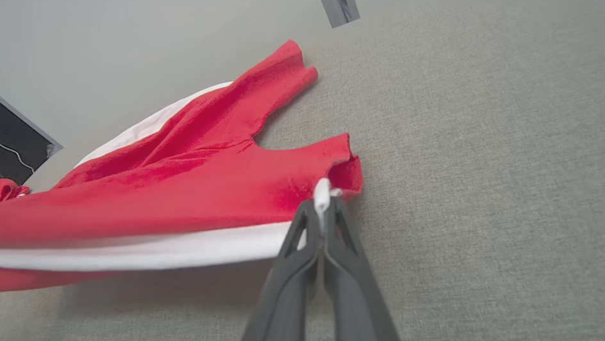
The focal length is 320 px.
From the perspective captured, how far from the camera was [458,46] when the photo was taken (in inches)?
11.14

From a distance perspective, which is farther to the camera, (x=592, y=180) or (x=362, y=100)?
(x=362, y=100)

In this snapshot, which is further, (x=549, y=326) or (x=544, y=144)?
(x=544, y=144)

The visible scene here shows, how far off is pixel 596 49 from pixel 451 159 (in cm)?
14.4

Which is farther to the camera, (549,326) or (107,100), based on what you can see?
(107,100)

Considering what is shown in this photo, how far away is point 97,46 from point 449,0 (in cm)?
80.0

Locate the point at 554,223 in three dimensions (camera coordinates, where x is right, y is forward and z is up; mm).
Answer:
(130, 154, -27)

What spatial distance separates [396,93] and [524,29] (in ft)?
0.417

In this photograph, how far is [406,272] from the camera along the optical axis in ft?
0.557

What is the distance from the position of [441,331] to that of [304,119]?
0.207m

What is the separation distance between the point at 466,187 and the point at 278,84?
22.1 cm

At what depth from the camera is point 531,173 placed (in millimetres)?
175

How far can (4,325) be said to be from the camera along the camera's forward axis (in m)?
0.291

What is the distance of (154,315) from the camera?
22.2 cm

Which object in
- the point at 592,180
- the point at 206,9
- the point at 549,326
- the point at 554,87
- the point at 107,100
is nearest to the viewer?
the point at 549,326

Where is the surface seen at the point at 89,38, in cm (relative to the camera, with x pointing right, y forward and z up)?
(-51.0, 77.2, 31.7)

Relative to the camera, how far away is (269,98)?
0.327 meters

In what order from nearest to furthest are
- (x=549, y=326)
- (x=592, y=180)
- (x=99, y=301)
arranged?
(x=549, y=326) → (x=592, y=180) → (x=99, y=301)

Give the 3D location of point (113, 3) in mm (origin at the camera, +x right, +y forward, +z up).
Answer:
(-419, 714, 369)

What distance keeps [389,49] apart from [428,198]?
0.195 metres

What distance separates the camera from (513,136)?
19.5 cm

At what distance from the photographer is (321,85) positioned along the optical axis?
327 millimetres

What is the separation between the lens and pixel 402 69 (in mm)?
289
